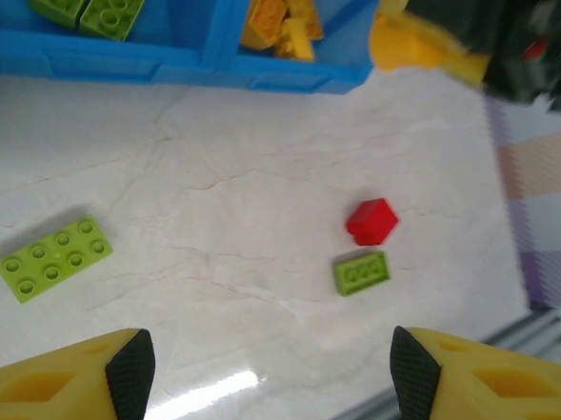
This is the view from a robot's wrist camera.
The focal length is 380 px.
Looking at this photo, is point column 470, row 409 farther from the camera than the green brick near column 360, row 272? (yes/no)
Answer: no
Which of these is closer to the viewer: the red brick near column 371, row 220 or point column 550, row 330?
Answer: The nearer one is the red brick near column 371, row 220.
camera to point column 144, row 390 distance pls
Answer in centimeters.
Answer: I'd estimate 9 cm.
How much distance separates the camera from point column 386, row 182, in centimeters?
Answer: About 43 cm.
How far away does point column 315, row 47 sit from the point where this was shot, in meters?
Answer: Roughly 0.39 m.
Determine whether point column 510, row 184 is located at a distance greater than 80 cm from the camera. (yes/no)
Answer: no
